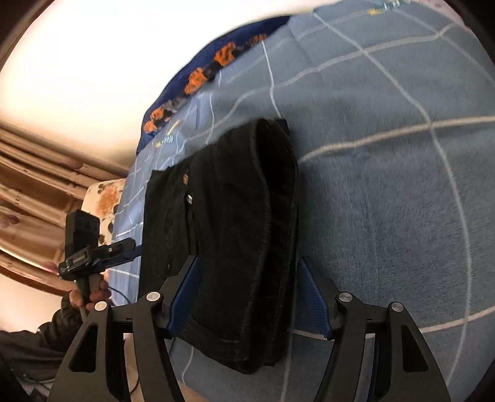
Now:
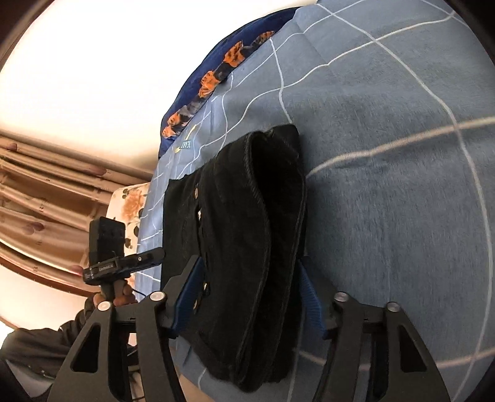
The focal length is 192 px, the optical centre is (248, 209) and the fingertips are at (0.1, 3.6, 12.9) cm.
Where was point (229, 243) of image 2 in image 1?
[226, 225]
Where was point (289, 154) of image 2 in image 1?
[286, 141]
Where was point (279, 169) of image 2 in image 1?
[275, 154]
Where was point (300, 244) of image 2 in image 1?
[296, 225]
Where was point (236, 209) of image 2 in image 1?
[236, 190]
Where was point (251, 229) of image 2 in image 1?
[251, 208]
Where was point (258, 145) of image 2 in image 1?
[261, 131]
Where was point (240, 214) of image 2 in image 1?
[239, 195]
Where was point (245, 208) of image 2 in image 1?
[245, 188]
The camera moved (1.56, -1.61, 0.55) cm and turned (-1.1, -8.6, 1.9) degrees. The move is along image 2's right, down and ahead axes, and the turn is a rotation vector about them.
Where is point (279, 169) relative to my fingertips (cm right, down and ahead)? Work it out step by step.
Same point in image 1: (275, 154)
Lens distortion: small
Without the rotation = (275, 154) rotated by (1.1, 8.6, -1.9) degrees = (303, 147)
Parallax in x = 303 - 279 = 24 px
Pixels from centre = 303 - 248 = 55 px
Depth = (focal length · move right - pixels from centre · move ahead) / parallax = (192 · 1.56 - 55 · 0.55) / 24 = (299.52 - 30.25) / 24 = 269.27 / 24 = 11.2 cm
Right of the camera = (x - centre x) · depth / focal length = (279 - 248) · 11.2 / 192 = 1.8 cm
Down from the camera = (y - centre y) · depth / focal length = (169 - 209) · 11.2 / 192 = -2.3 cm
Offset = (right, down, depth) - fingertips = (1.8, -2.3, 11.2) - (0.1, 3.6, 12.9) = (1.7, -5.9, -1.7) cm
Is that point where the fingertips would close? no
